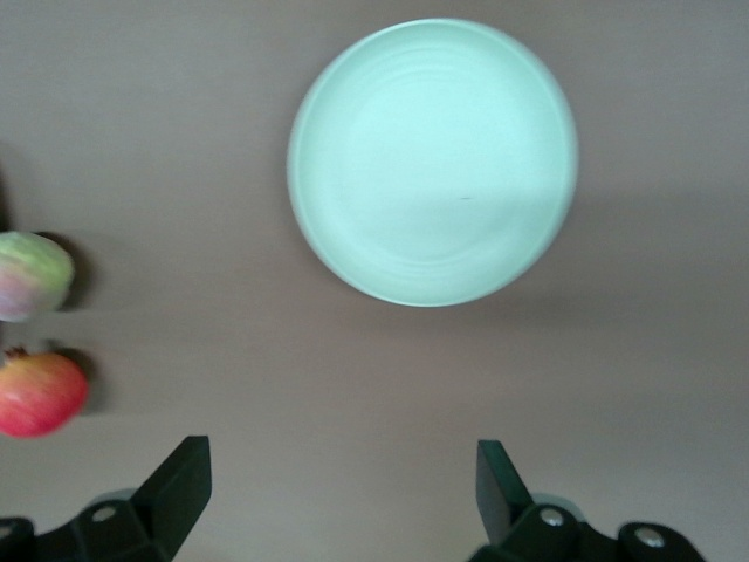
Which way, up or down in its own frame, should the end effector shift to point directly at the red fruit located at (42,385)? Down
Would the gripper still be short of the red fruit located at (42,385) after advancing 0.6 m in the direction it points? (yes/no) No
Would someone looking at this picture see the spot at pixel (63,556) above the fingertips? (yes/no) No
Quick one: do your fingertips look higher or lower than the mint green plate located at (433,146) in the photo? Lower
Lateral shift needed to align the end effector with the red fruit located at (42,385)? 0.291 m left
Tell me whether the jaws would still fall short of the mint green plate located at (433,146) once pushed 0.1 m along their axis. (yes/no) Yes
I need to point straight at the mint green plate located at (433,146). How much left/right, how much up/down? 0.060 m right; 0.148 m up
